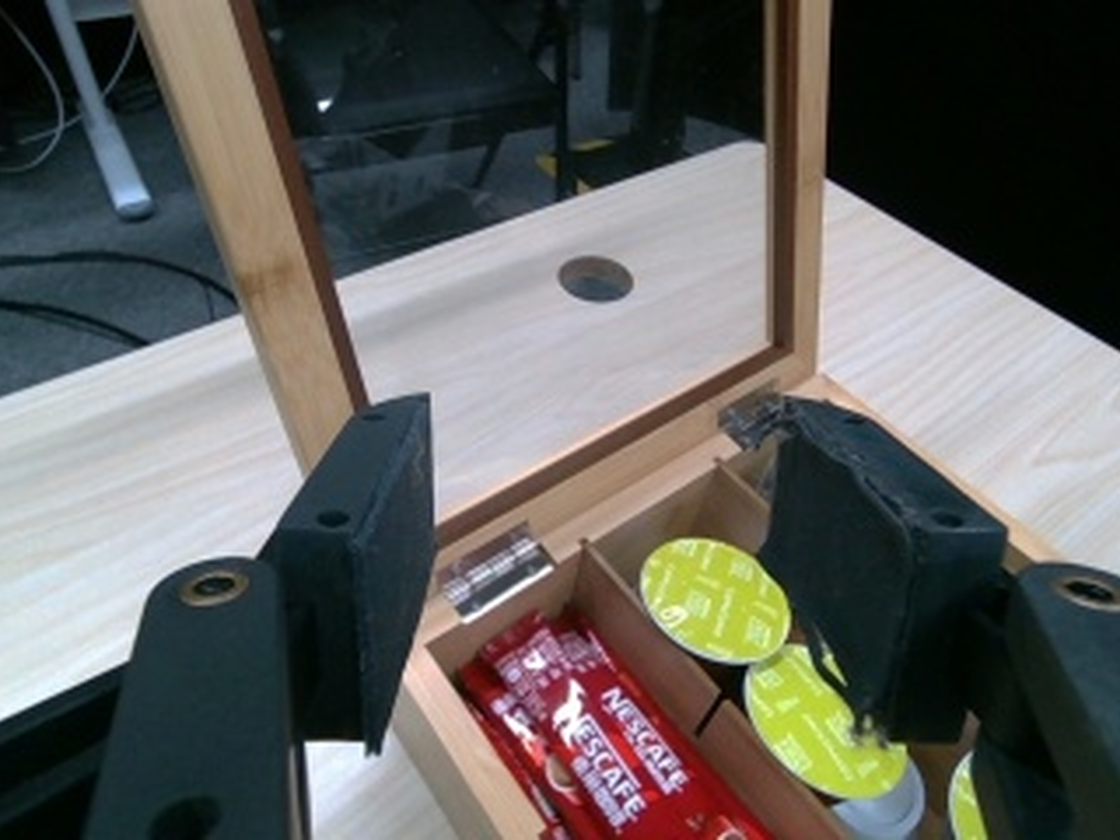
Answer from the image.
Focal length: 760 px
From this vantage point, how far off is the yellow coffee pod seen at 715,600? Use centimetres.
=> 26.2 cm.
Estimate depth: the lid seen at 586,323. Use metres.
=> 0.265 m.
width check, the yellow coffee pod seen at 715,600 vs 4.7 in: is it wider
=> No.
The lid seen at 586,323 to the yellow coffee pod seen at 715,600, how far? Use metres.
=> 0.106 m.
